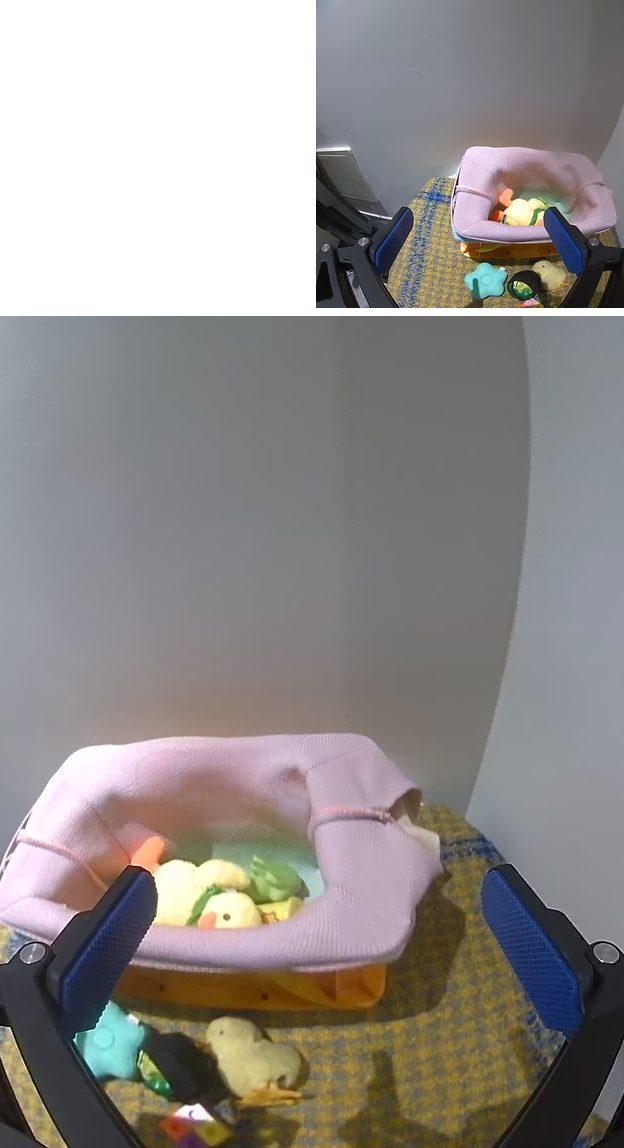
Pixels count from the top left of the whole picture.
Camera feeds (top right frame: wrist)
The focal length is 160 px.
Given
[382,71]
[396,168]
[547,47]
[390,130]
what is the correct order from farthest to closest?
[396,168]
[390,130]
[382,71]
[547,47]

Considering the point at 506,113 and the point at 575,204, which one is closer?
the point at 575,204

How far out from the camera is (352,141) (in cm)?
46.0

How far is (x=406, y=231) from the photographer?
0.09m

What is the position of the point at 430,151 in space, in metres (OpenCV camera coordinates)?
(-0.119, -0.009, 0.465)

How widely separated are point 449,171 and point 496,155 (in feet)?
0.74

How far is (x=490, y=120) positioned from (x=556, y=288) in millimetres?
412

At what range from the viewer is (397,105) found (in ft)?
1.25

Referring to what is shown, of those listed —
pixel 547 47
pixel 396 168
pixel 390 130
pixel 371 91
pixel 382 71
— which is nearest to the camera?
pixel 547 47

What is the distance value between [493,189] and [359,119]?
44.5cm

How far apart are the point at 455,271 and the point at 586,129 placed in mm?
500

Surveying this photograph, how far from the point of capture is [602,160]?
1.371 feet

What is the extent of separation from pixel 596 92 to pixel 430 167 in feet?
1.79

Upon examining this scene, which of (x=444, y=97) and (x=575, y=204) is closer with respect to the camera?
(x=575, y=204)

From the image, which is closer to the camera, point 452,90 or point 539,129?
point 452,90

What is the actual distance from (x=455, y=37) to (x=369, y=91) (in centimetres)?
26.7

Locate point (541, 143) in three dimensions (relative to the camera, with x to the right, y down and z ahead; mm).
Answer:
(201, -32, 420)

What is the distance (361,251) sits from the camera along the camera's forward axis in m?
0.05

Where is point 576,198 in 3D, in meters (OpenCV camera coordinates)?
(0.231, 0.095, 0.282)

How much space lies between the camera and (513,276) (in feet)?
0.71

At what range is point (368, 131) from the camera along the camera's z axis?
1.419 ft

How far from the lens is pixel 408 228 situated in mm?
97

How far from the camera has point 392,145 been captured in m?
0.46
